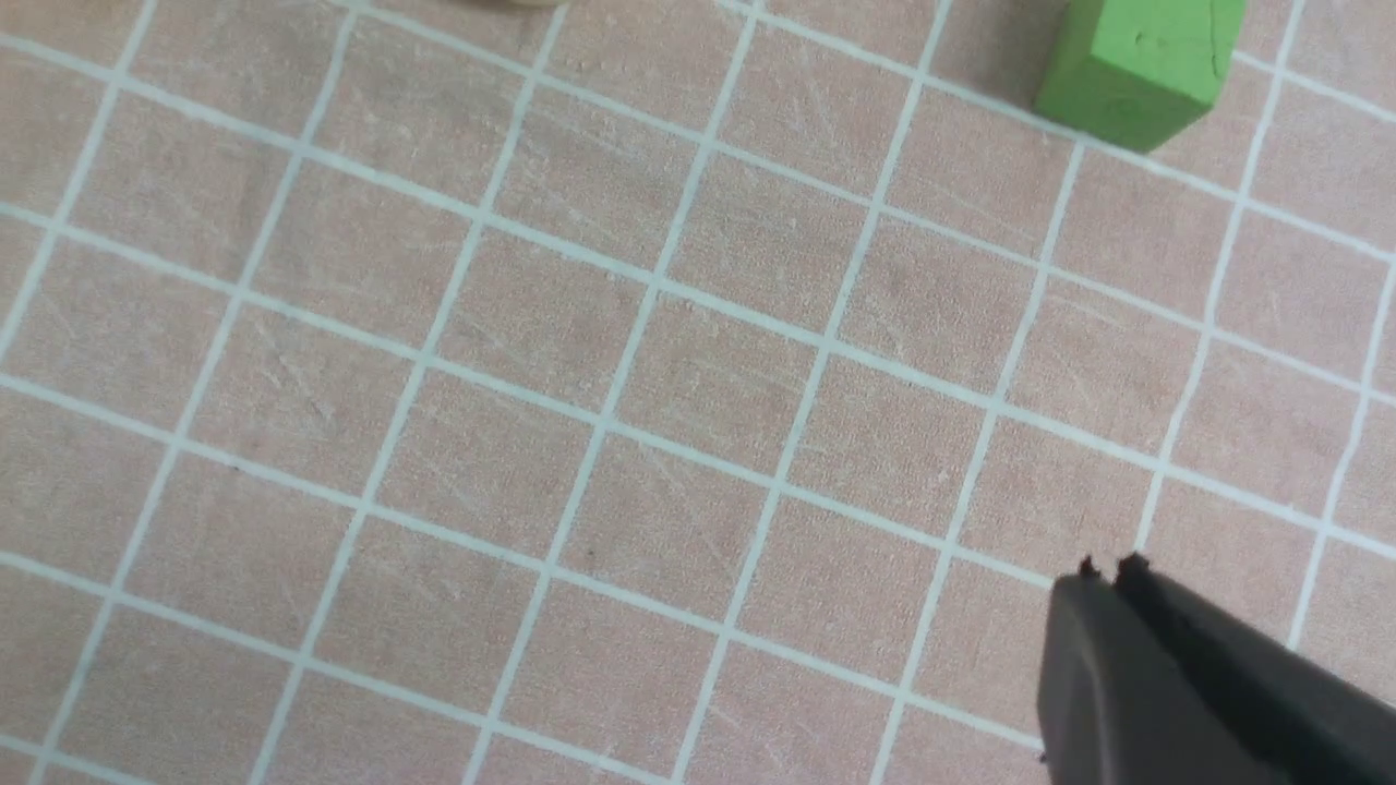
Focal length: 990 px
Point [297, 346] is 0.00 meters above the table.
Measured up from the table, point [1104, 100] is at 0.02 meters.
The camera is 0.26 meters above the table.
